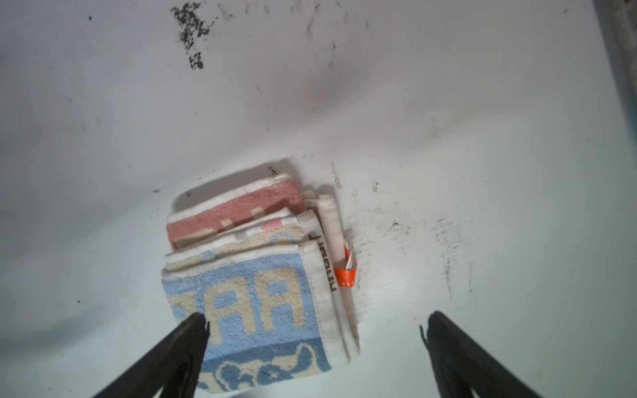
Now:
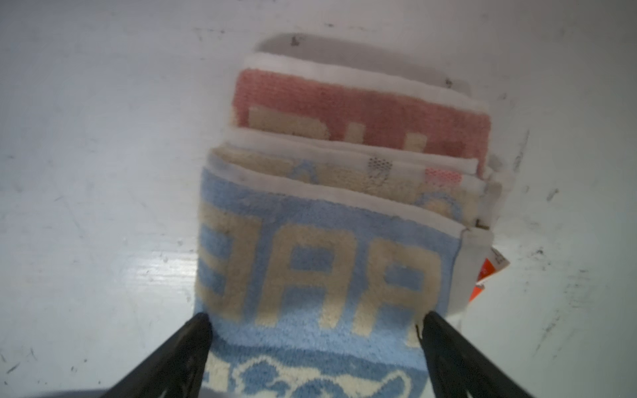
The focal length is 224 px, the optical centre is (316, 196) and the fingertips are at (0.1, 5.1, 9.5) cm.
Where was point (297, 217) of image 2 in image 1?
[211, 282]
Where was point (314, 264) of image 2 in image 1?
[227, 302]
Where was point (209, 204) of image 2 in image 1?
[168, 295]
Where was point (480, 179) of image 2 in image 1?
[295, 215]
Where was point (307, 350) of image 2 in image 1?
[246, 350]
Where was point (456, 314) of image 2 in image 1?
[325, 295]
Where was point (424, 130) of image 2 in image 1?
[258, 205]
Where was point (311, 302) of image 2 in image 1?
[235, 322]
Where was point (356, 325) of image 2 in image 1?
[264, 325]
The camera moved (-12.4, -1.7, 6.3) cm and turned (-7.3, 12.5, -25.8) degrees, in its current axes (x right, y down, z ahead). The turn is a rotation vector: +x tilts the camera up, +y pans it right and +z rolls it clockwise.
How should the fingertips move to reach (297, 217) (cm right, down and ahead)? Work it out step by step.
Match in image 1: (211, 282)
Lens distortion: small
With the camera's turn undone = (211, 282) rotated by (7.3, -12.5, 25.8) degrees = (123, 190)
Parallax in x = 123 − 297 = -174 px
Pixels from centre = 123 − 316 = -193 px
Depth = (focal length × move right − pixels from centre × move ahead) / parallax = (224 × (-12.4) − (-193) × 6.3) / (-174) = (-2777.6 − (-1215.9)) / (-174) = -1561.7 / (-174) = 9.0 cm
Right of the camera = (x − centre x) × depth / focal length = (297 − 316) × 9.0 / 224 = -0.8 cm
Down from the camera = (y − centre y) × depth / focal length = (217 − 196) × 9.0 / 224 = 0.8 cm
Offset = (right, down, depth) − fingertips = (-0.8, 0.8, 9.0) − (0.1, 5.1, 9.5) = (-0.9, -4.3, -0.5) cm
Would closing now pinch that exact spot? no
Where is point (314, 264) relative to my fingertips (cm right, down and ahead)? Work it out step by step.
Match in image 1: (227, 302)
Lens distortion: small
With the camera's turn undone = (227, 302) rotated by (7.3, -12.5, 25.8) degrees = (134, 217)
Parallax in x = 134 − 314 = -180 px
Pixels from centre = 134 − 316 = -182 px
Depth = (focal length × move right − pixels from centre × move ahead) / parallax = (224 × (-12.4) − (-182) × 6.3) / (-180) = (-2777.6 − (-1146.6)) / (-180) = -1631 / (-180) = 9.1 cm
Right of the camera ≈ -0.1 cm
Down from the camera ≈ 2.6 cm
Offset = (right, down, depth) − fingertips = (-0.1, 2.6, 9.1) − (0.1, 5.1, 9.5) = (-0.2, -2.5, -0.4) cm
Would closing now pinch that exact spot? no
